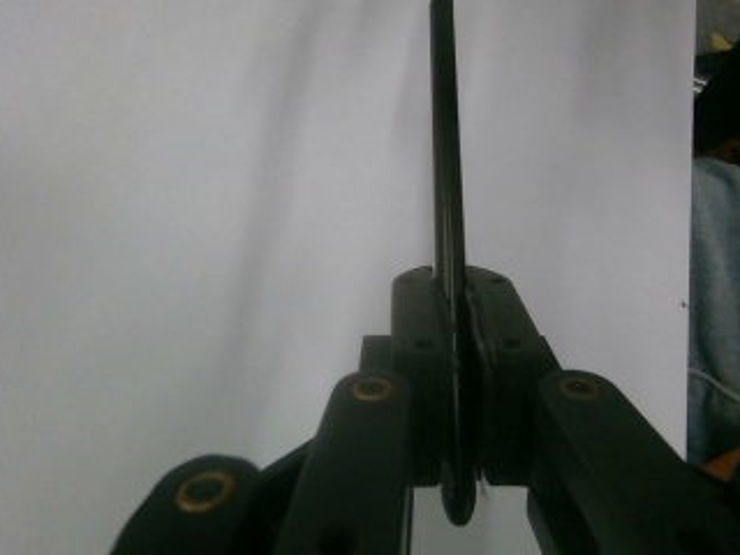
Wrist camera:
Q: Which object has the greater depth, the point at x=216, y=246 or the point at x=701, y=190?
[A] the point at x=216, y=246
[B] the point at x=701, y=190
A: [B] the point at x=701, y=190
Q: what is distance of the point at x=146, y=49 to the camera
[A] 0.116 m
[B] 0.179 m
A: [B] 0.179 m
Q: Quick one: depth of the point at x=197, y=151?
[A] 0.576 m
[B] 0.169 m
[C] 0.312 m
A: [B] 0.169 m
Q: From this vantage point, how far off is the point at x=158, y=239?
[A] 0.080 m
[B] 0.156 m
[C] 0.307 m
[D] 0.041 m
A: [B] 0.156 m
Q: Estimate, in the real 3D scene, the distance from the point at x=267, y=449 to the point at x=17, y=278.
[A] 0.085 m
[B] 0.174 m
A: [A] 0.085 m
